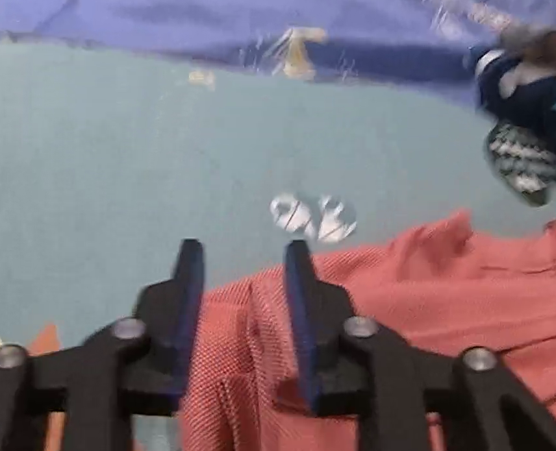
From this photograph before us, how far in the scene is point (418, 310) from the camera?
0.576ft

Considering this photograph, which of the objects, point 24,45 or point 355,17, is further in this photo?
point 355,17

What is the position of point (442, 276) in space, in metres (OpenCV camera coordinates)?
(0.086, 0.029, 0.198)

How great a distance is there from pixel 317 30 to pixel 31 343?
45.1 centimetres

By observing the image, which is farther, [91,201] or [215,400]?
[91,201]

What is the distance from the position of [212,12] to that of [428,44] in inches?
11.81

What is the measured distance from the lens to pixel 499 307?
0.608 ft

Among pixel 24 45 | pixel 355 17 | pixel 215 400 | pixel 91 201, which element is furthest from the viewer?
pixel 355 17

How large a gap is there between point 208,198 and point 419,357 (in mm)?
158

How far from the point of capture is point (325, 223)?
0.21m

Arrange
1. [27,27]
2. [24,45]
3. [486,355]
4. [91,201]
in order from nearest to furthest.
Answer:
[486,355] < [91,201] < [24,45] < [27,27]

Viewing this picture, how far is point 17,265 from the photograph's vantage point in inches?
7.49

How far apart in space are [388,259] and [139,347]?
0.15 metres

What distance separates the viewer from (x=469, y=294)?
0.610 ft

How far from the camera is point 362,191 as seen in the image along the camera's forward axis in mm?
239

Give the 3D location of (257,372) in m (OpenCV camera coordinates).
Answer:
(-0.007, 0.054, 0.140)

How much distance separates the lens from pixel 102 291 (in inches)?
7.04

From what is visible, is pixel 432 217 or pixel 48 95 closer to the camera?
pixel 432 217

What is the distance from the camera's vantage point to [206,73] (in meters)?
0.30

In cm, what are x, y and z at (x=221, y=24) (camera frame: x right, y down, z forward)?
(-6.6, -23.9, 43.4)

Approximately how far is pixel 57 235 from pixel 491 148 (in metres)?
0.34

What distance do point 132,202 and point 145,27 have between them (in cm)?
30.9

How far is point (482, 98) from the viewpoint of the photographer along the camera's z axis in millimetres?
436
